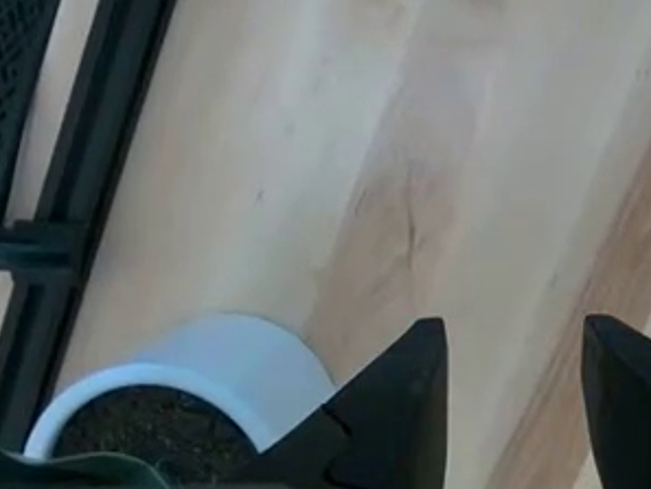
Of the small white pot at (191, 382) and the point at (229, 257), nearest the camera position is the small white pot at (191, 382).
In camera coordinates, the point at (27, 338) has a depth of 13 inches.
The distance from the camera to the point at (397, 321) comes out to 12 inches.
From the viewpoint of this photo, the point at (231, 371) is 10 inches away.
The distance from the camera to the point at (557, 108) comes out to 11 inches.
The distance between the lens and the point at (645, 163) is 11 inches.
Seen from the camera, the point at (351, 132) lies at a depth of 12 inches.
